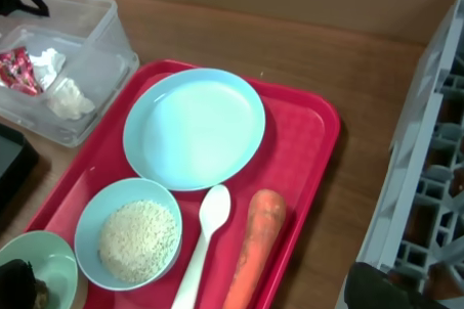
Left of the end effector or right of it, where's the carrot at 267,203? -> right
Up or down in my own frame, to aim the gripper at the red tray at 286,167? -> down
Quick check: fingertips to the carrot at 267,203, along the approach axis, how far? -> ~21.3 centimeters
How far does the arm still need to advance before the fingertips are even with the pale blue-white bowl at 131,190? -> ~26.0 centimeters
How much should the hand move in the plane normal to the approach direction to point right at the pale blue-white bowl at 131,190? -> left: 6.7 centimeters, down: 12.5 centimeters
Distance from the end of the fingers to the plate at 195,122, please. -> ~36.0 centimeters
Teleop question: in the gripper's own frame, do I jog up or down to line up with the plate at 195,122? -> down
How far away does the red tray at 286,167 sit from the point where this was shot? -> ~38.6 centimeters
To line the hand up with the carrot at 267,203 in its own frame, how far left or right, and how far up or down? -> right: 7.8 centimeters, down: 11.0 centimeters
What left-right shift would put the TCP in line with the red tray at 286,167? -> right: 11.2 centimeters
